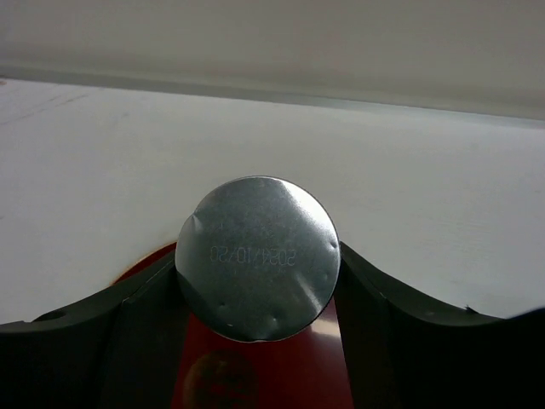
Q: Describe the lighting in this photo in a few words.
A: Dim, with soft reflections
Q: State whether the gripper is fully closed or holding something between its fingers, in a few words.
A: Not fully closed; holding something
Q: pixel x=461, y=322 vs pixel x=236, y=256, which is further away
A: pixel x=236, y=256
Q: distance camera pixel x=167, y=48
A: 0.452 m
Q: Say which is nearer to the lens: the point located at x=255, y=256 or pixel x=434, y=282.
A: the point located at x=255, y=256
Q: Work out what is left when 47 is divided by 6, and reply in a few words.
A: A remainder of 5
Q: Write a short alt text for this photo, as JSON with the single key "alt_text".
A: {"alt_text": "A round silver metal surface with a printed date, seen between dark gripper fingers above a white surface, with a shiny red area below."}
